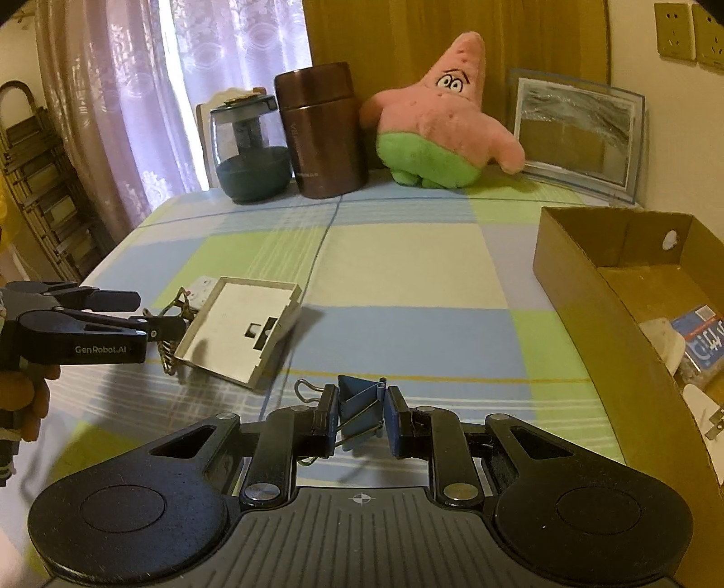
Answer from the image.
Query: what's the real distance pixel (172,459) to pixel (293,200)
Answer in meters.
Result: 0.463
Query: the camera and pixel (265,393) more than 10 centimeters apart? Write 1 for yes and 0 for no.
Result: 1
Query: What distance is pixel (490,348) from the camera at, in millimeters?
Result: 222
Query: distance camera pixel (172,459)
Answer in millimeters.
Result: 61
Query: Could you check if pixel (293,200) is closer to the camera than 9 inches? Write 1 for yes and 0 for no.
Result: 0
